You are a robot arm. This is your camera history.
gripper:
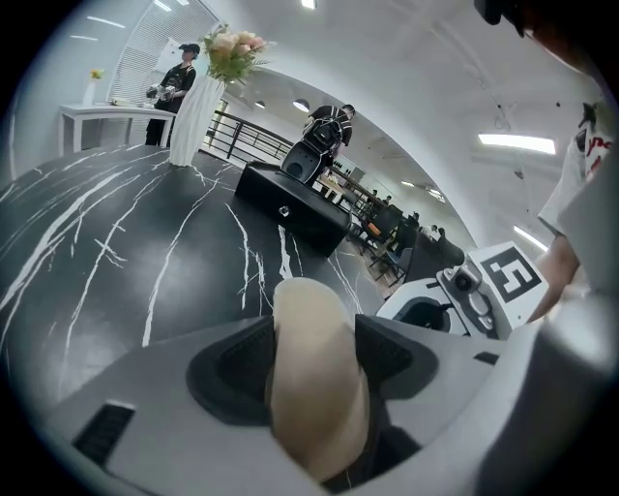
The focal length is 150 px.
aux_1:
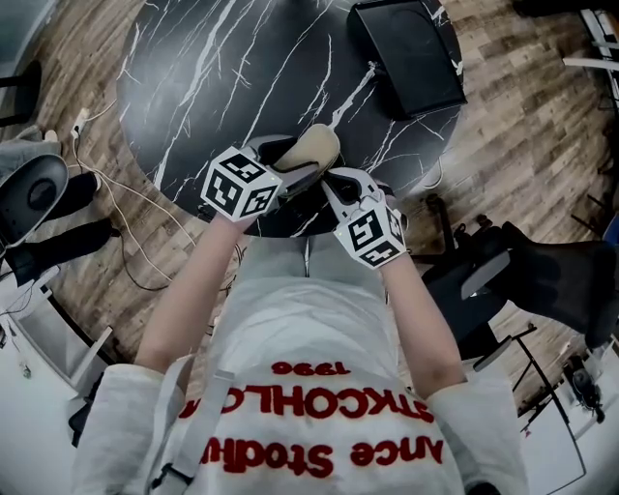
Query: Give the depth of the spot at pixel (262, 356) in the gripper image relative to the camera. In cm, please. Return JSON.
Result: {"answer_cm": 6.8}
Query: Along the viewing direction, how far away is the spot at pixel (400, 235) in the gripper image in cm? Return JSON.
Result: {"answer_cm": 222.9}
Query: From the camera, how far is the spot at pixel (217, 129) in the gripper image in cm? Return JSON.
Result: {"answer_cm": 283.6}
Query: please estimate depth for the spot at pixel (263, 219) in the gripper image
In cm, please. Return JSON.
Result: {"answer_cm": 27.9}
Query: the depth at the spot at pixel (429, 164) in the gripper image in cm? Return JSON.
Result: {"answer_cm": 237.9}
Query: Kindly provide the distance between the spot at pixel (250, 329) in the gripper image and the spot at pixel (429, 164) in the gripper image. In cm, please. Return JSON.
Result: {"answer_cm": 388.0}
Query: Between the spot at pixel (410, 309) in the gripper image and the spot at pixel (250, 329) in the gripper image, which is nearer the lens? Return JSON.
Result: {"answer": "spot at pixel (250, 329) in the gripper image"}
